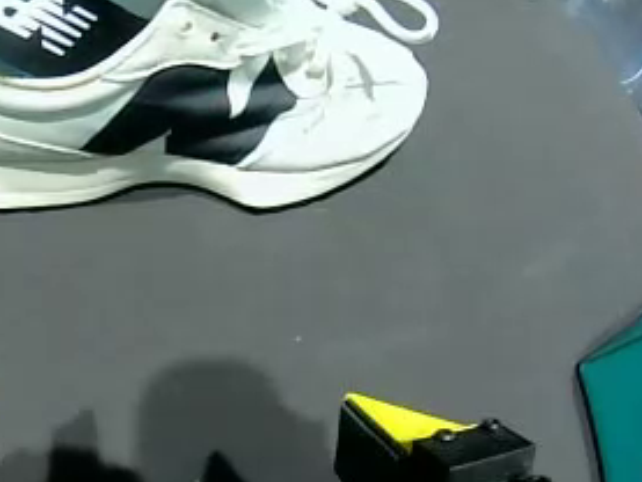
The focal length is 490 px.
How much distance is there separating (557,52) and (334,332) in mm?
456

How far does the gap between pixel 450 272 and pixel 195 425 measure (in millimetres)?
177

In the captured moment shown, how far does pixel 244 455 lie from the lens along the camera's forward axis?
215mm

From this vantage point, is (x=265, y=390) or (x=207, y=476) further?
(x=265, y=390)

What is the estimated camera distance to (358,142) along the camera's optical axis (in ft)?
0.881

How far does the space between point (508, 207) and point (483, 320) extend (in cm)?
9.7

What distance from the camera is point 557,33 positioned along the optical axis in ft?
1.742

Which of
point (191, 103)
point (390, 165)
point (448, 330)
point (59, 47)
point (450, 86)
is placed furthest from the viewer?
point (450, 86)

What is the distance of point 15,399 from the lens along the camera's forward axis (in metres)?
0.185

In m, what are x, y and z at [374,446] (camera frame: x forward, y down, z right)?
(0.096, 0.042, 0.013)

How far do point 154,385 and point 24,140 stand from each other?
0.129m

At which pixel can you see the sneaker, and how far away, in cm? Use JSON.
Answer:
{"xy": [177, 91], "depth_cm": 19.5}

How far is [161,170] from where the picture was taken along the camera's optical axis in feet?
0.805

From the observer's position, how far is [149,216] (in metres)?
0.250

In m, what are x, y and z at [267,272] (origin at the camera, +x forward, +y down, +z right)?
(0.260, 0.016, -0.028)

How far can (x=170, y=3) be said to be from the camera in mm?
166

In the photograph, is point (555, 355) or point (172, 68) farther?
point (555, 355)

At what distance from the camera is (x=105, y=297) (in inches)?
8.77
